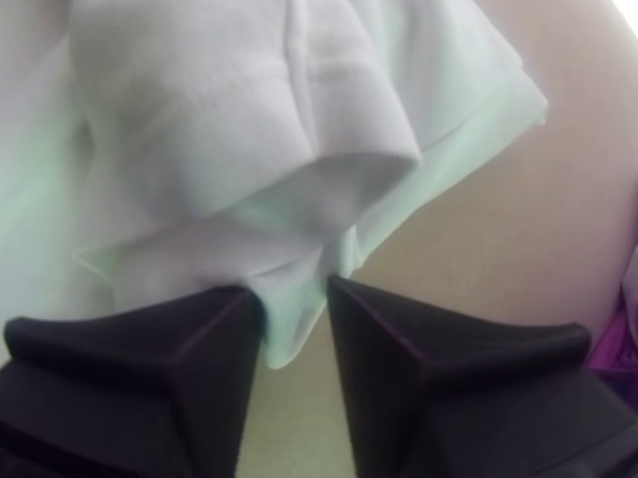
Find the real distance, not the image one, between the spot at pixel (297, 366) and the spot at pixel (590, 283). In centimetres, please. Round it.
18 centimetres.
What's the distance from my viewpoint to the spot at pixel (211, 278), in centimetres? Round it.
10 centimetres.
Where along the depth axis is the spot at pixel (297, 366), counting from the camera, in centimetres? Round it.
13 centimetres.
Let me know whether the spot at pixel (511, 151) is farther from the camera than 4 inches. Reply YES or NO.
YES.
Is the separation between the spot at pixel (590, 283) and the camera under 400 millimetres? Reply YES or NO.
YES.
